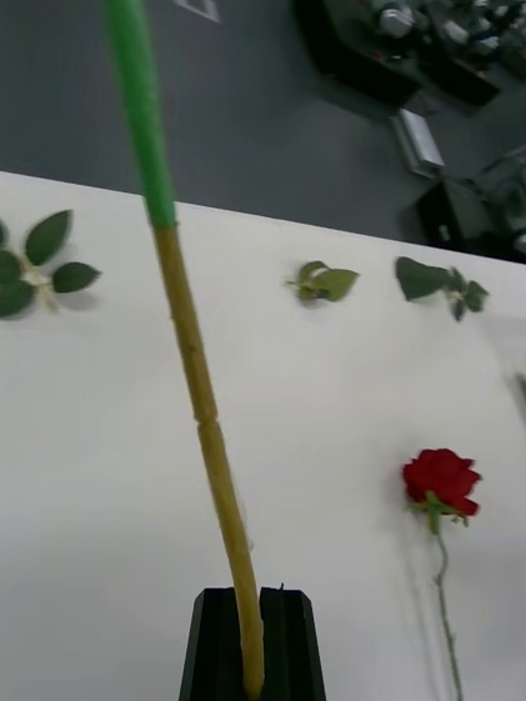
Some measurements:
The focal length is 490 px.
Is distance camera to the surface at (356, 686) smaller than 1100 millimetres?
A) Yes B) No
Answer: A
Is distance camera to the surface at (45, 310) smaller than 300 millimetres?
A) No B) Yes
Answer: A
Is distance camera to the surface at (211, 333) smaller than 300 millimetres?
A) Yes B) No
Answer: B
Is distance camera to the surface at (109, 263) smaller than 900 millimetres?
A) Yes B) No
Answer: A
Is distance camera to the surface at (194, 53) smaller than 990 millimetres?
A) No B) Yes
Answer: A
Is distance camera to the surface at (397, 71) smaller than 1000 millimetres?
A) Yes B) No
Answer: B
